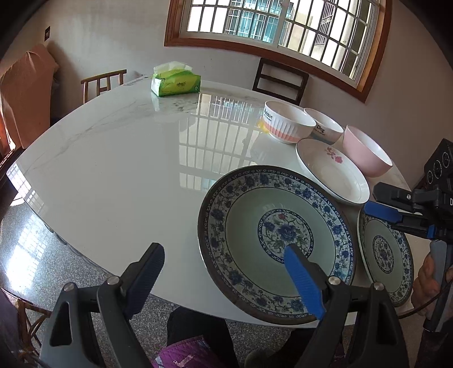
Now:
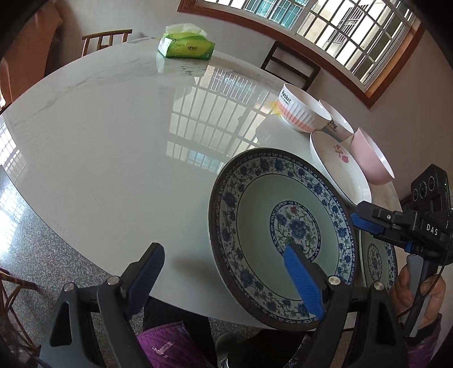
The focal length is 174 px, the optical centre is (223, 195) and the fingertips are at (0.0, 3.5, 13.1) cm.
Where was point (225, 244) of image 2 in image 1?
[213, 250]
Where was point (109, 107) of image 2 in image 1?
[117, 149]
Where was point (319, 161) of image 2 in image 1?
[305, 167]
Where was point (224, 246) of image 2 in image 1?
[213, 251]
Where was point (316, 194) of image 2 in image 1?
[306, 199]
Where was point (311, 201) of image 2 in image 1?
[300, 206]
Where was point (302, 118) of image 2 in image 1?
[286, 131]
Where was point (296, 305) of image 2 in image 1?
[289, 301]
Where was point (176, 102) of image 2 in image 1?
[181, 134]
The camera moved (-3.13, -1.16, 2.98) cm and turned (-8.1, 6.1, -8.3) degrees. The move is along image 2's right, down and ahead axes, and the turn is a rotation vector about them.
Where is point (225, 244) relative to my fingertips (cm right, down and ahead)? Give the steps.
Match in image 1: (213, 250)
Lens distortion: small
Corrected for the turn = (213, 250) rotated by (8.1, -6.1, 8.3) degrees = (189, 221)
Shift in x = 189 - 225 = -36 px
Pixels from centre = 189 - 223 = -34 px
Depth = (focal length × move right - pixels from centre × move ahead) / shift = (174 × (-3.13) - (-34) × 2.98) / (-36) = (-544.62 - (-101.32)) / (-36) = -443.3 / (-36) = 12.3 cm
Right of the camera = (x - centre x) × depth / focal length = (225 - 223) × 12.3 / 174 = 0.1 cm
Down from the camera = (y - centre y) × depth / focal length = (244 - 195) × 12.3 / 174 = 3.5 cm
Offset = (right, down, depth) - fingertips = (0.1, 3.5, 12.3) - (0.0, 3.5, 13.1) = (0.1, 0.0, -0.8) cm
Is that point where the fingertips would close? yes
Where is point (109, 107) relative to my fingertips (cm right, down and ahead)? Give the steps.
Match in image 1: (117, 149)
Lens distortion: too large to triangulate
Depth ≈ 18.0 cm
Right of the camera ≈ -15.7 cm
Down from the camera ≈ -12.2 cm
Offset = (right, down, depth) - fingertips = (-15.7, -12.2, 18.0) - (0.0, 3.5, 13.1) = (-15.7, -15.7, 4.9) cm
Is that point where the fingertips would close? no
